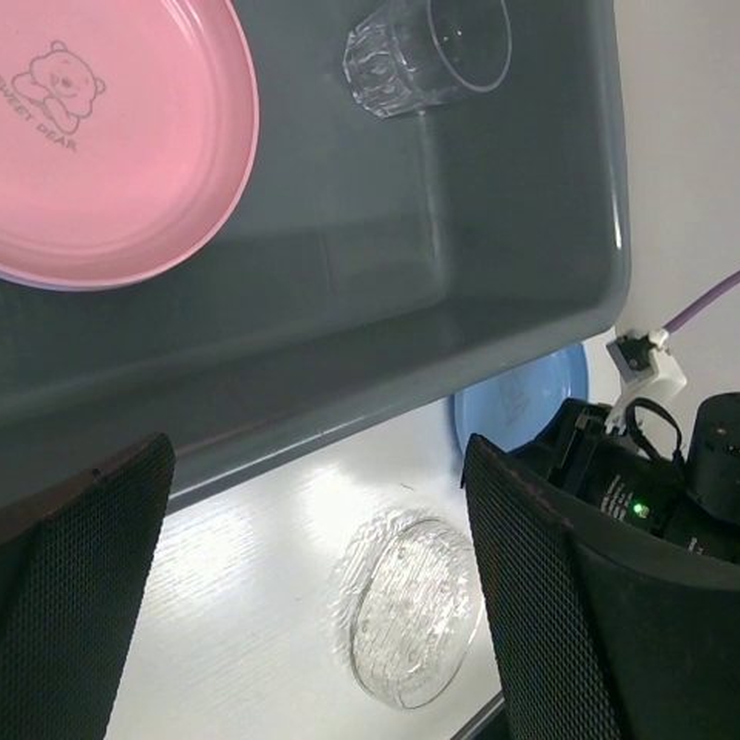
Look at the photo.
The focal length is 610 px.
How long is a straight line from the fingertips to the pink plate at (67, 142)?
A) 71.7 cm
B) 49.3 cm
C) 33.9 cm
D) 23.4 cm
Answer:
D)
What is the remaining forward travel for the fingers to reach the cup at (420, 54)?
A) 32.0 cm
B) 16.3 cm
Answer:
A)
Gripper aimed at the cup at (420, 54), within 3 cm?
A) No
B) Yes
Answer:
A)
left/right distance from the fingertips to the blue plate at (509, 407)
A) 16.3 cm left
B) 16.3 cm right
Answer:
B)
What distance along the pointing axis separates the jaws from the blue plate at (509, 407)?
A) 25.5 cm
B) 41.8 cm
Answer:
A)
